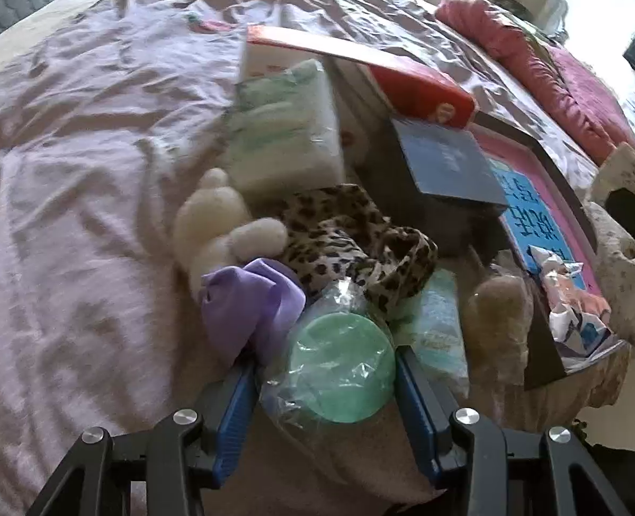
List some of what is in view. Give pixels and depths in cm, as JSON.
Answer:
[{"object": "white plush toy", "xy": [219, 227], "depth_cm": 12.3}, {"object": "dark blue box", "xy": [448, 163], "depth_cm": 18.2}, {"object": "purple cloth", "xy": [251, 307], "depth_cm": 10.1}, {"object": "tissue pack", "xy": [286, 127], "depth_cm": 14.0}, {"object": "leopard-print cloth", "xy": [358, 243], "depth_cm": 14.1}]

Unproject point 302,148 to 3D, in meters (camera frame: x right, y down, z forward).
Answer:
(-0.007, -0.048, 0.136)

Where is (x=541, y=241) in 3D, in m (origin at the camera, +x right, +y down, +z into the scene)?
(0.219, -0.018, 0.265)

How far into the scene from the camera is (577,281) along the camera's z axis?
0.26 meters

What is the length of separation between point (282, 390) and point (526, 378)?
173 millimetres

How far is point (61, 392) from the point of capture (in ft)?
0.32

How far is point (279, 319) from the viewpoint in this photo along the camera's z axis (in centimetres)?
10.2

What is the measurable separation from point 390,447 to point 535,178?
0.38 m

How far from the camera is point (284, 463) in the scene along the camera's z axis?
115 millimetres

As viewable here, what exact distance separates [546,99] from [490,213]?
0.90 meters

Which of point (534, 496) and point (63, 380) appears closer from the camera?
point (534, 496)

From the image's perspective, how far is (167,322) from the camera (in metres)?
0.13

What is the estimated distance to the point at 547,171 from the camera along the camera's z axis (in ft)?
1.15

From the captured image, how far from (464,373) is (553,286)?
0.450 feet

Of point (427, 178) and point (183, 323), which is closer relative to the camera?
point (183, 323)

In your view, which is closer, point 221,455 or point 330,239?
point 221,455

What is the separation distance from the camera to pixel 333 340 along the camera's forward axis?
10.2 cm

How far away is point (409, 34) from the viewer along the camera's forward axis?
576mm
